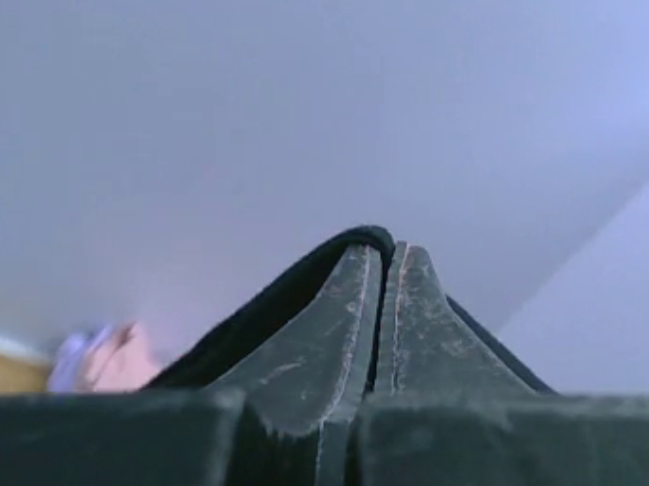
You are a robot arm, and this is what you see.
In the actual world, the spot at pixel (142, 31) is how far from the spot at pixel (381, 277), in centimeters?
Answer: They're about 70.7 cm apart.
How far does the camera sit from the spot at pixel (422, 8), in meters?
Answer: Maybe 0.825 m.
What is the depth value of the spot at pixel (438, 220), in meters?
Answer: 1.048 m or so.
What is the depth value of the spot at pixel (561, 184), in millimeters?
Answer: Its depth is about 1069 mm.
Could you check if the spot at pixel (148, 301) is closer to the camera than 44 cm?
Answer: No
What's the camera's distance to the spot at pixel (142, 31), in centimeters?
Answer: It's roughly 76.4 cm from the lens.
